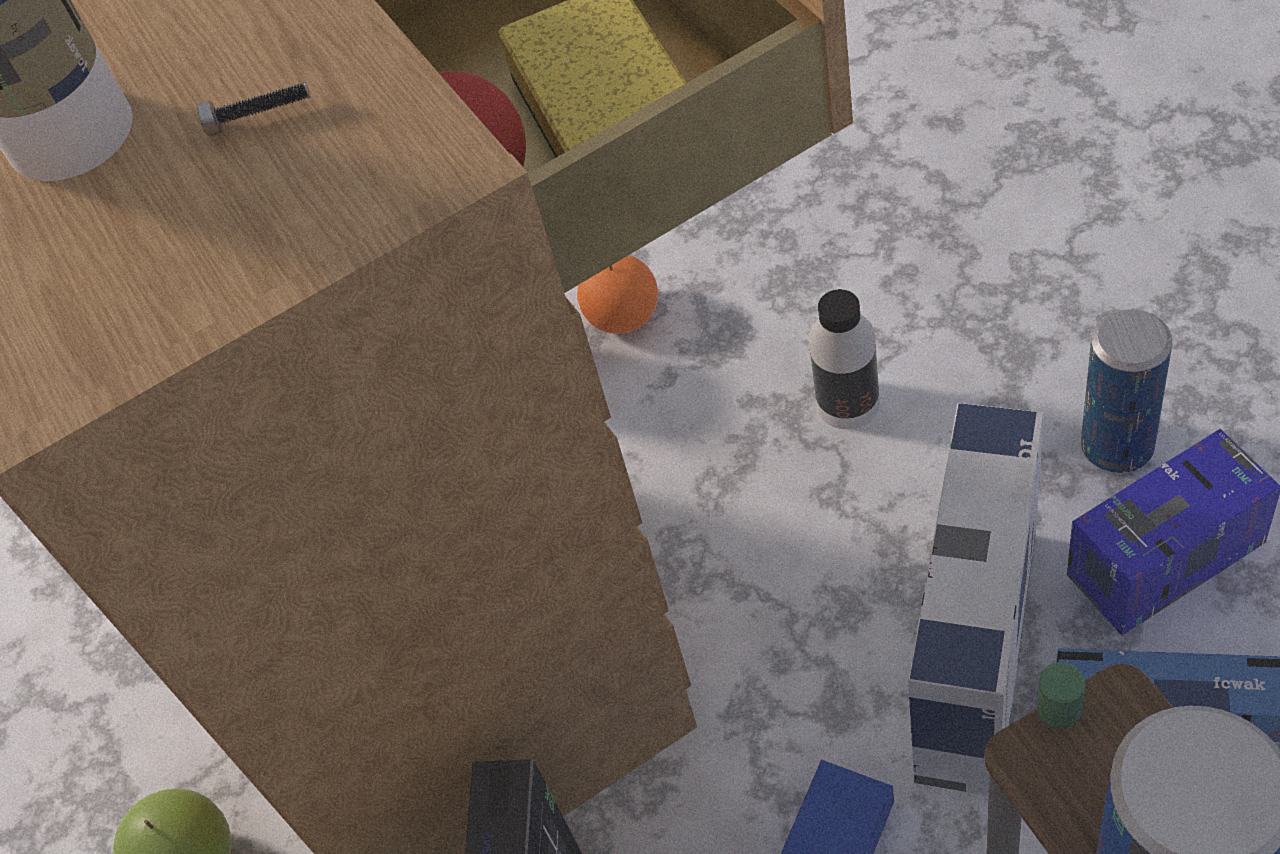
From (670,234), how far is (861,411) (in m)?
0.262

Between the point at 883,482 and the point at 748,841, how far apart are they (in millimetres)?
295

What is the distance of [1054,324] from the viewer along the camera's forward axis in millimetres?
1311

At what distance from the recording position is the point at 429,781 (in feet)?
3.313

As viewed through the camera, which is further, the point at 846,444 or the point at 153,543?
the point at 846,444

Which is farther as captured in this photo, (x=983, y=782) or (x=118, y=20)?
(x=983, y=782)

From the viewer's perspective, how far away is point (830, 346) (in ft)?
3.977

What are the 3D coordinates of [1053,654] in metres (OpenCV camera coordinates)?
(0.285, 0.157, 1.153)

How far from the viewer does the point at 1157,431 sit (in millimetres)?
1204

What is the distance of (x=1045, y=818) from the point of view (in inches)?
31.70

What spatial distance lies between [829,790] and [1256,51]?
77.6 centimetres

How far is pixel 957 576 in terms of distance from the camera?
3.358 feet

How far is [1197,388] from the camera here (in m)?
1.257

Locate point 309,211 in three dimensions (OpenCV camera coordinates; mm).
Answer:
(-142, -92, 717)

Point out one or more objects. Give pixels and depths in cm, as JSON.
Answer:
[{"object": "box", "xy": [1171, 530], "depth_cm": 110.9}, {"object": "bottle", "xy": [844, 362], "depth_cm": 121.6}]

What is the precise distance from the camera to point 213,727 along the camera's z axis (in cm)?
85.2

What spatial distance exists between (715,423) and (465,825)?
38.9 cm

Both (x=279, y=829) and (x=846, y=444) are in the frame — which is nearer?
(x=279, y=829)
